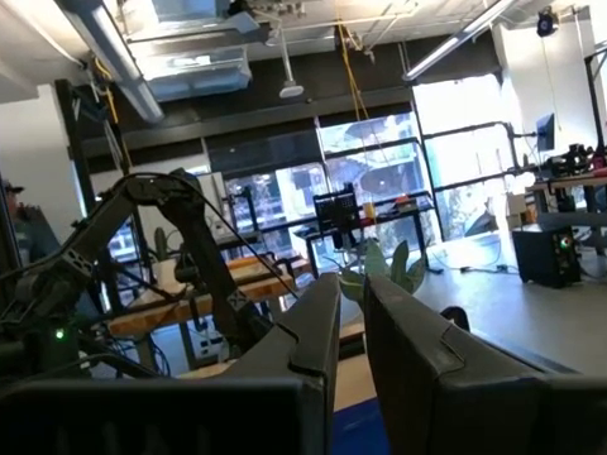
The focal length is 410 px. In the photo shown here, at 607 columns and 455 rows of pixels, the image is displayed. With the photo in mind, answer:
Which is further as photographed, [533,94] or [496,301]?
[533,94]

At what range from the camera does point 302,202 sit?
187.60 inches

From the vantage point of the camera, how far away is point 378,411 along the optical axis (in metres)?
0.54

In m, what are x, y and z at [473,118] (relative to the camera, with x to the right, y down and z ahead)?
(2.083, -1.339, 4.922)

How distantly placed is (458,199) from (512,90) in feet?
4.49

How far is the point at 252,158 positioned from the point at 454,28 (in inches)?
110.52

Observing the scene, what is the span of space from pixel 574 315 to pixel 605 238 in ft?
3.60

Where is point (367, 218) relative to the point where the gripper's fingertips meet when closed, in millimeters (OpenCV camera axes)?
(683, -122, 4347)

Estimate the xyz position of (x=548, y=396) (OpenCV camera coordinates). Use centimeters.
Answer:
(2.3, 1.6, 3.7)

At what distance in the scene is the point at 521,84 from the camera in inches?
177.33

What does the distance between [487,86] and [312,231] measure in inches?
113.26

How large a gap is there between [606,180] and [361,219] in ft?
6.97

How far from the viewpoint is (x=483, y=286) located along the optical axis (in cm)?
348.4

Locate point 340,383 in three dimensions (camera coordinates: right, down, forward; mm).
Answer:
(63, 263, 690)

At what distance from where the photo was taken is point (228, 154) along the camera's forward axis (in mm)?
4674

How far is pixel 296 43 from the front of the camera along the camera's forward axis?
438.2 centimetres

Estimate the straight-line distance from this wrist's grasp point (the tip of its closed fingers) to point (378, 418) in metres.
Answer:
0.49

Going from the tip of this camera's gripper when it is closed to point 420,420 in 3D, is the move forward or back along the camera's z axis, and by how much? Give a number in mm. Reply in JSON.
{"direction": "back", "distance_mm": 41}

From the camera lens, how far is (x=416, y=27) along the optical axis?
4.50 m

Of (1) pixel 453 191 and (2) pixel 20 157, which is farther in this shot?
(1) pixel 453 191

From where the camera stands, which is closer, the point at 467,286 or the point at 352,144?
the point at 467,286

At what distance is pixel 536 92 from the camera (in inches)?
172.56

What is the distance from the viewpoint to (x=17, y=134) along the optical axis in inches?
141.03

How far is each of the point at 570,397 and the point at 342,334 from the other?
88.0 cm

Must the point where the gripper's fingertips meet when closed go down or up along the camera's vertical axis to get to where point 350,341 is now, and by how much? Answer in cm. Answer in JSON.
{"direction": "down", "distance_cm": 21.2}
